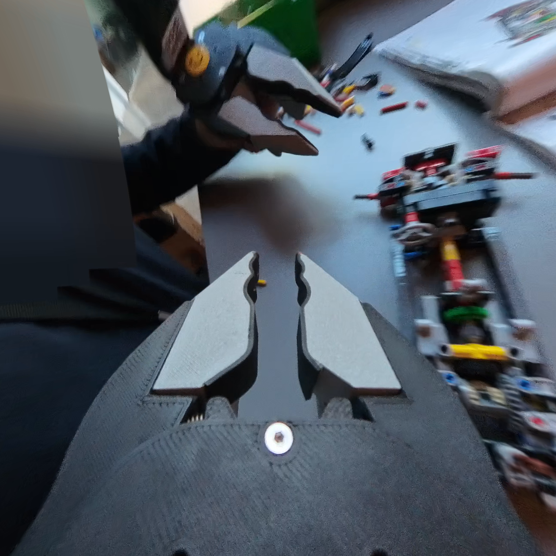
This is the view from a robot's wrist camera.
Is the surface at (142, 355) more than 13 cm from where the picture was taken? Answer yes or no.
no
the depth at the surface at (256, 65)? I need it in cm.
21.1
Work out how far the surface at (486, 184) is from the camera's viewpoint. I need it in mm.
153
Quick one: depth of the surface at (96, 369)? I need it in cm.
21.1
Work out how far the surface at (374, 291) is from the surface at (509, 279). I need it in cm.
8.8
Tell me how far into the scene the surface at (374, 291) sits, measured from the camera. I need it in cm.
20.1
